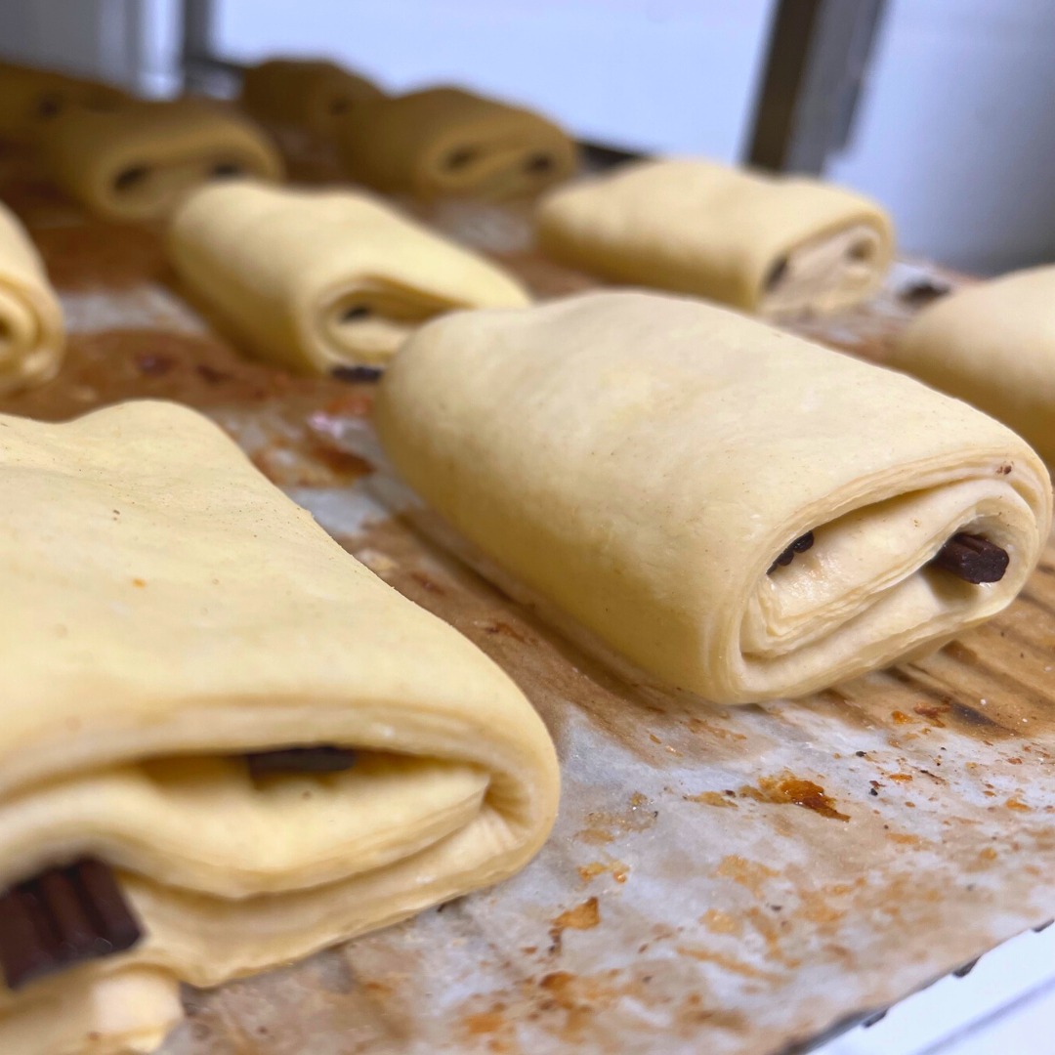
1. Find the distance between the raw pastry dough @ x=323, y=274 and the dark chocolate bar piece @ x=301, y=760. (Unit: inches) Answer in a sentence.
The Euclidean distance from the raw pastry dough @ x=323, y=274 to the dark chocolate bar piece @ x=301, y=760 measures 7.1 inches.
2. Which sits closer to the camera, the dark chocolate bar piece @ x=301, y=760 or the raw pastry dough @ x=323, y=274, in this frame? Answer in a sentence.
Of the two, the dark chocolate bar piece @ x=301, y=760 and the raw pastry dough @ x=323, y=274, the one nearest the camera is the dark chocolate bar piece.
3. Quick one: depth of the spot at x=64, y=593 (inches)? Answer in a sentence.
The z-distance from the camera to the spot at x=64, y=593 is 8.9 inches.
